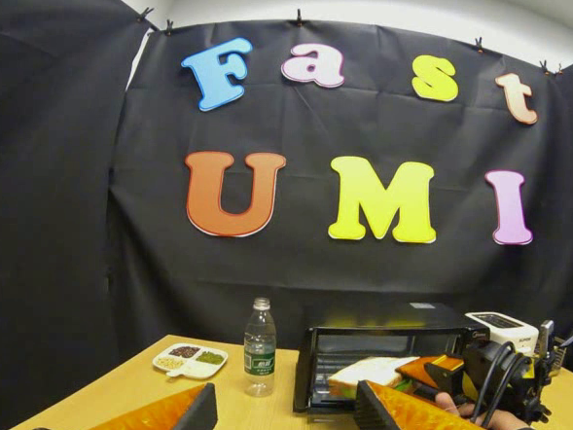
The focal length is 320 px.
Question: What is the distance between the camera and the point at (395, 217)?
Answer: 35.1 inches

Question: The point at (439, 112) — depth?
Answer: 36.9 inches

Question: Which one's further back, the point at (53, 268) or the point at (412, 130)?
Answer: the point at (412, 130)

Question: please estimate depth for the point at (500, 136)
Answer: 35.3 inches

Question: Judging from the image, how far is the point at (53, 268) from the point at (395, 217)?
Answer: 38.4 inches

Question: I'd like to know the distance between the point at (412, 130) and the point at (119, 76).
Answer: 38.7 inches

